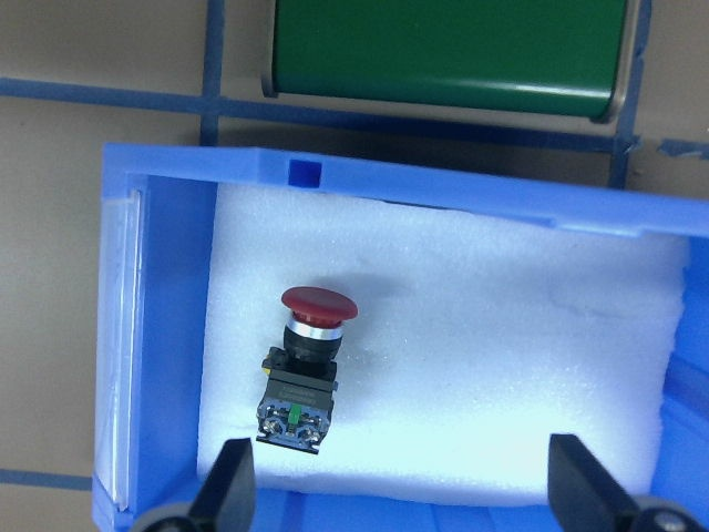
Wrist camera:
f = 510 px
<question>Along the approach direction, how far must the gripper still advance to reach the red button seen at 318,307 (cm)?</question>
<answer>9.0</answer>
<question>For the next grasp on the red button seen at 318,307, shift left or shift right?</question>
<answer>left</answer>
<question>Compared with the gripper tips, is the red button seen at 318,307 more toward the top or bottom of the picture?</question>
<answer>top</answer>
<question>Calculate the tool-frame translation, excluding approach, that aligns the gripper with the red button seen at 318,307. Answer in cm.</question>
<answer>left 3.2, then up 2.9</answer>
